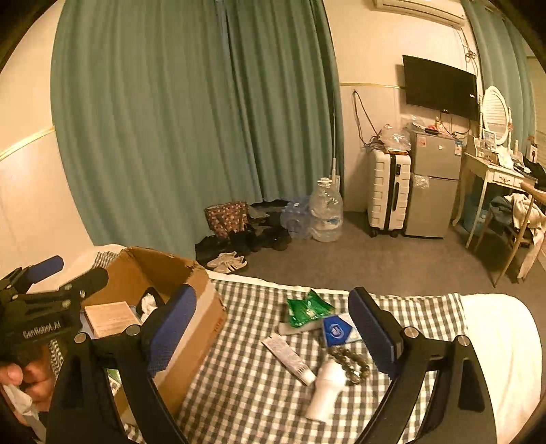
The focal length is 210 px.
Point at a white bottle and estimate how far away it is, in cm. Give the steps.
Pixel: (325, 202)
Endpoints: (309, 209), (342, 209)
Size in the image = 342 - 309 = 33 px
Actual size ≈ 23.4 cm
Depth = focal length × actual size / size in the image = 210 × 23.4 / 33 = 148.9 cm
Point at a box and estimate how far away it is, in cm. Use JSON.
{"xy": [139, 268], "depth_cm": 39.3}
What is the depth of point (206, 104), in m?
1.335
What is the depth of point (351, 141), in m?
1.558
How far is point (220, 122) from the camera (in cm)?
153.6
